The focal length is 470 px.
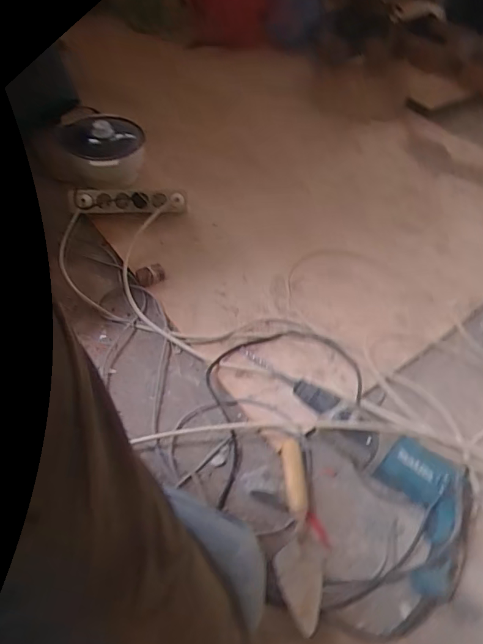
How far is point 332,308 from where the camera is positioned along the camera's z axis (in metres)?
1.034

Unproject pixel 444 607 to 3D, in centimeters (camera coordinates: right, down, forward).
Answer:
(30.2, 42.6, 70.4)

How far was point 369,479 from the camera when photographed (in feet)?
2.678

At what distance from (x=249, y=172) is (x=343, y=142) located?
0.302 meters

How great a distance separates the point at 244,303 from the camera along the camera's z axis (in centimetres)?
101.6

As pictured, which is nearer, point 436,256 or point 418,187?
point 436,256

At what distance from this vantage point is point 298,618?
0.674 metres

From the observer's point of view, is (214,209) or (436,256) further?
(214,209)

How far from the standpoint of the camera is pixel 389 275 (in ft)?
3.605

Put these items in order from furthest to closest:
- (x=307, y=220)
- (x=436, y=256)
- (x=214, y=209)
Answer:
(x=214, y=209) > (x=307, y=220) > (x=436, y=256)

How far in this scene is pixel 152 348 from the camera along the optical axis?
0.949 meters

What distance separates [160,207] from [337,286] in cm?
47.0

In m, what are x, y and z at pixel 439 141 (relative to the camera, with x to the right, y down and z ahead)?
(0.639, -0.584, 1.526)

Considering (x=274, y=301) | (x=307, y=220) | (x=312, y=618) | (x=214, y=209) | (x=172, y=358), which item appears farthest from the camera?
(x=214, y=209)

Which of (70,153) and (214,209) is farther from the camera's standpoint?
(214,209)

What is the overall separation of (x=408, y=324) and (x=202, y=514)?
0.672 metres

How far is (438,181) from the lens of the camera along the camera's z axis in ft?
4.471

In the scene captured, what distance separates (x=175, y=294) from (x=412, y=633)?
724 mm

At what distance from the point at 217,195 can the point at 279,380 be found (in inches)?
29.91

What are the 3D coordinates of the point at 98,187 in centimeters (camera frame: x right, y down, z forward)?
(-35.2, -33.2, 116.3)

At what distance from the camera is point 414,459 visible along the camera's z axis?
30.50 inches

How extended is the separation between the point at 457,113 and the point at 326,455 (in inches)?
55.12

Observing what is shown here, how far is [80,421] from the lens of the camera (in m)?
0.304
